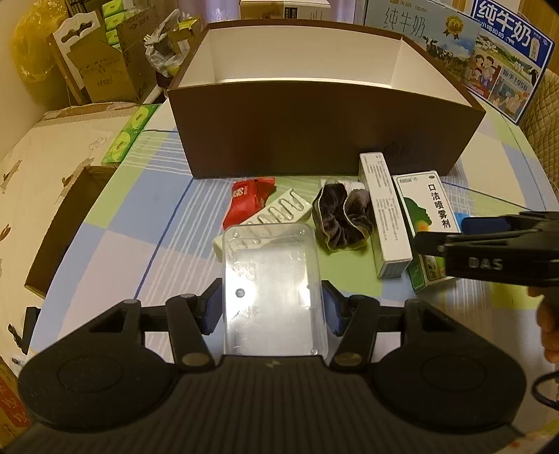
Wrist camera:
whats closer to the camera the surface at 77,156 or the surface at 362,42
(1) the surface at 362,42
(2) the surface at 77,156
(1) the surface at 362,42
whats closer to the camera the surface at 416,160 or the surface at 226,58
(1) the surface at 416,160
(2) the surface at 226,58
(1) the surface at 416,160
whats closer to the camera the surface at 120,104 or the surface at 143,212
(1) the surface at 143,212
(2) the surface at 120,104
(1) the surface at 143,212
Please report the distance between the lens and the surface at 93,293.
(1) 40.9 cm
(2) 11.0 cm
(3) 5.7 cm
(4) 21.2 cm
(4) 21.2 cm
